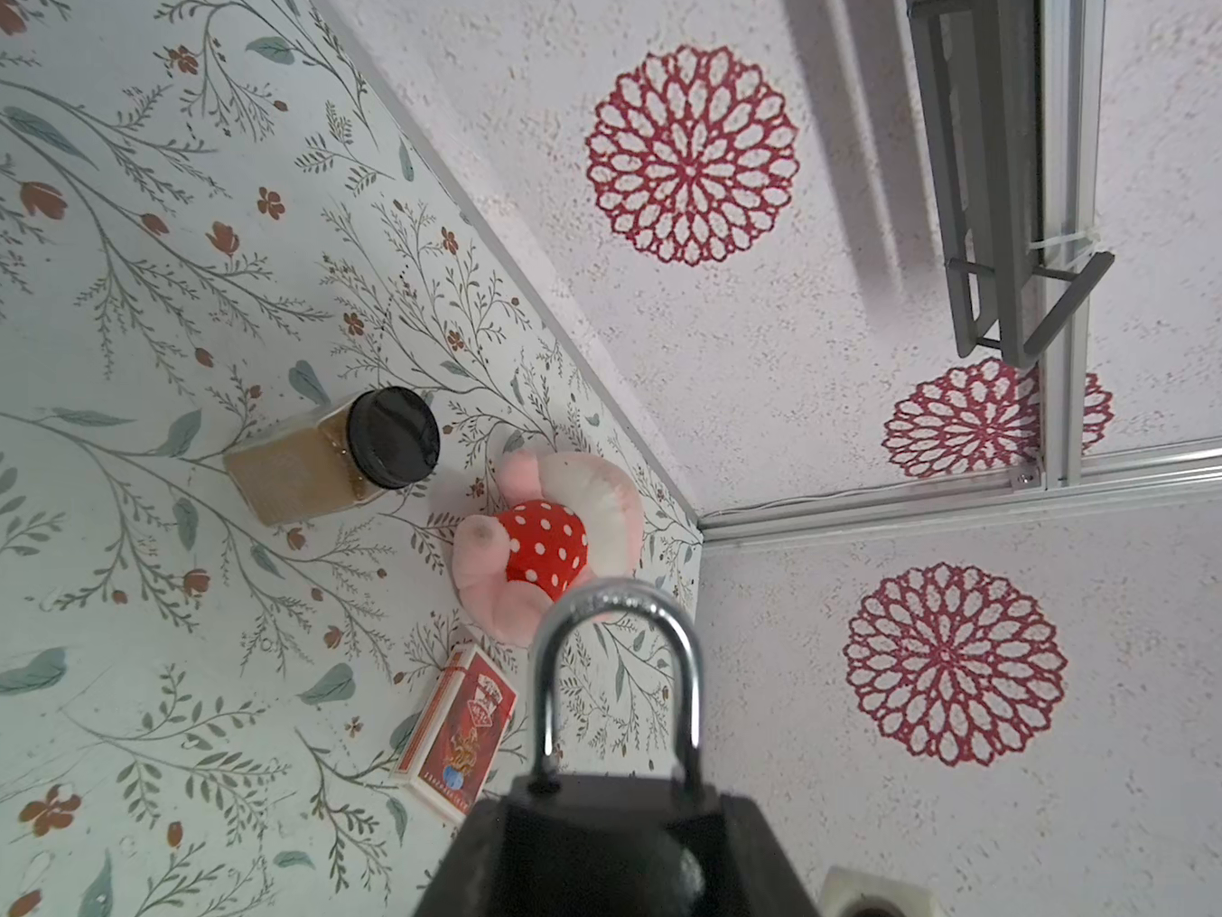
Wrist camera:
Input: If the image were mirrored left-to-right, which side would the black padlock @ (612,854) be on relative to the spice jar @ (359,447), right or left?
1: left
2: right
Output: 1
Input: The spice jar @ (359,447) sits toward which compass direction, west or east, if this photo was taken with the camera level and looking north?
1: west
2: east
Output: 1
Input: A robot must accept the correct claim about distance to the camera. Which does it accept: the black padlock @ (612,854) is nearer or the pink plush toy @ (570,529) is nearer?
1: the black padlock is nearer
2: the pink plush toy is nearer
Output: 1
Input: If the black padlock @ (612,854) and the spice jar @ (359,447) were towed in a line straight toward the camera, would the black padlock @ (612,854) be in front?
1: no
2: yes
Output: 2
